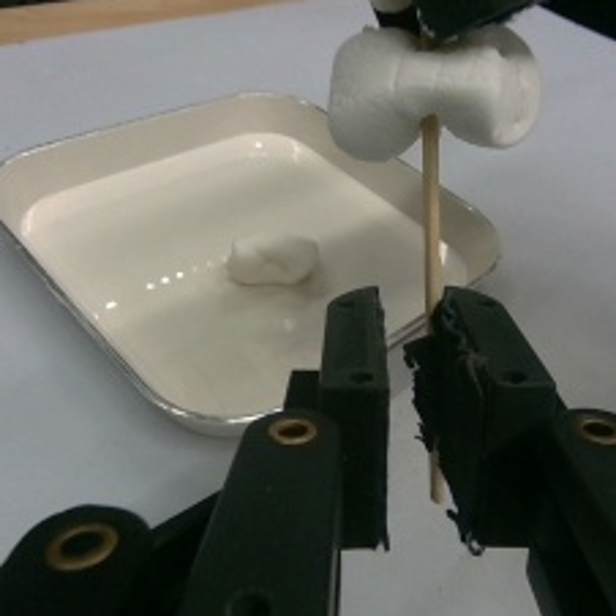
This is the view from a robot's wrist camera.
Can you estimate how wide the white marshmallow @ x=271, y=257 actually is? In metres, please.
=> around 0.02 m
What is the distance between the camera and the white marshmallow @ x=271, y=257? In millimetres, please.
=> around 212 mm
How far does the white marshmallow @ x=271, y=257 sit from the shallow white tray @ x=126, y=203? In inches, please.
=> around 3 in
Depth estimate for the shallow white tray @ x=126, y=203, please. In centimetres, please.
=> around 24 cm
